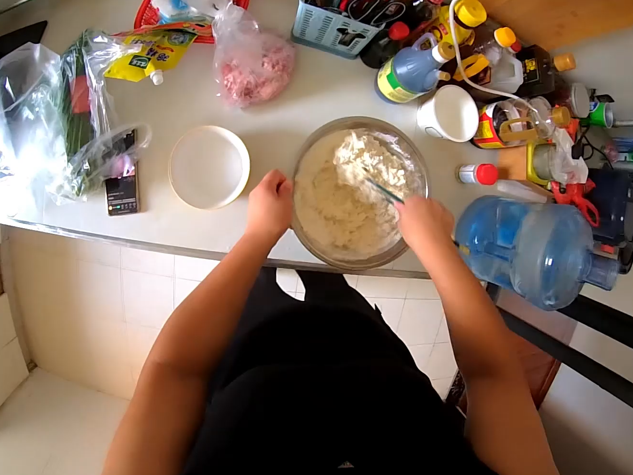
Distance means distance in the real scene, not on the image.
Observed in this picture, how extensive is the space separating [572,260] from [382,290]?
1.175 meters

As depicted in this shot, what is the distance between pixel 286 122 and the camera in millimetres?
505

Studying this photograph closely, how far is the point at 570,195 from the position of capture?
51.2 cm

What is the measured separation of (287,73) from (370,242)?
346mm

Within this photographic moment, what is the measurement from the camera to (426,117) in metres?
0.548

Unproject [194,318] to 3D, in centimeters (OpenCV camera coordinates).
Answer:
(-13.5, 9.0, 29.8)

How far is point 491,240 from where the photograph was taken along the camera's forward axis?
55.7 centimetres

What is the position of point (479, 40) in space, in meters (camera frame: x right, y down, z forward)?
(0.296, -0.359, 0.385)

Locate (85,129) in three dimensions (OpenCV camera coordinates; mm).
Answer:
(-428, -195, 388)

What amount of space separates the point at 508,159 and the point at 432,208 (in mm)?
354

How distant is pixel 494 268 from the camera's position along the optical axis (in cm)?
57.5

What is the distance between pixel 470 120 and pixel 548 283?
34.2 centimetres

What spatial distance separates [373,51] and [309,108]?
170mm

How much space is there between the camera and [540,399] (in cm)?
233.1

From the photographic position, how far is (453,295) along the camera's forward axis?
0.359 m

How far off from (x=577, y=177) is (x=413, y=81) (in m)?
0.481

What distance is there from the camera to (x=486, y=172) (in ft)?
1.650

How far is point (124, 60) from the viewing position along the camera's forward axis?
340 millimetres
